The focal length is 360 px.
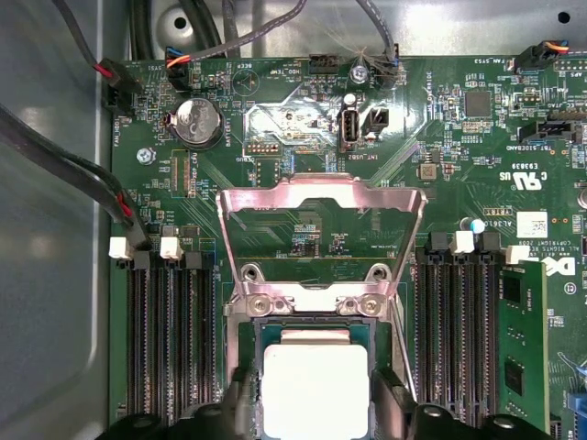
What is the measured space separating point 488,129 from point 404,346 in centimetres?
10.1

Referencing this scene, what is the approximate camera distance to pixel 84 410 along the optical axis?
0.477ft

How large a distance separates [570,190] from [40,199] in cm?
20.9

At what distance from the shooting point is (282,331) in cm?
15.0

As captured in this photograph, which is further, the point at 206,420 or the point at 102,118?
the point at 102,118

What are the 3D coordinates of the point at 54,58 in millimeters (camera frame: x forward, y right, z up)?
(128, -86, 60)

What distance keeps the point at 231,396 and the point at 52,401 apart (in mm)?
66

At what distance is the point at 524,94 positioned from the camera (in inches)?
6.22

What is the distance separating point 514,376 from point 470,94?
118mm

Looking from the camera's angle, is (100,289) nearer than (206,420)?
No

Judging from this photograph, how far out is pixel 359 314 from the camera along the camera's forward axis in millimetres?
153

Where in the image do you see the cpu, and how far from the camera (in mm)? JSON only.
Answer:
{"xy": [314, 390], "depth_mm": 148}

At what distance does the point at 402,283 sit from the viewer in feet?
0.511

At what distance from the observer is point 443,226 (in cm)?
15.7

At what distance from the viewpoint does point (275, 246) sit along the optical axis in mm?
158

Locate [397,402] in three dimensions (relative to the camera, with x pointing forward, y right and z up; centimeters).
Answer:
(11.2, 3.2, -5.5)

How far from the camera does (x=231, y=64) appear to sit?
162 mm
